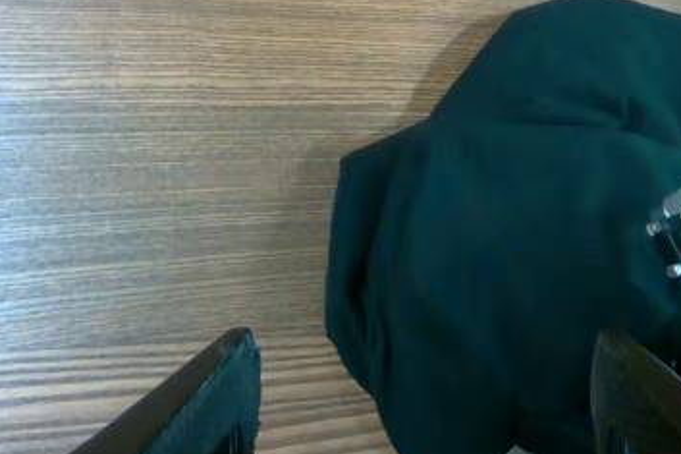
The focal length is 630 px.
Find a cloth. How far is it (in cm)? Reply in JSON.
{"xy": [492, 261], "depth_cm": 31.2}
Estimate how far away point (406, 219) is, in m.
0.313
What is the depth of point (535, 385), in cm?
30.2
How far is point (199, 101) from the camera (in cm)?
33.4
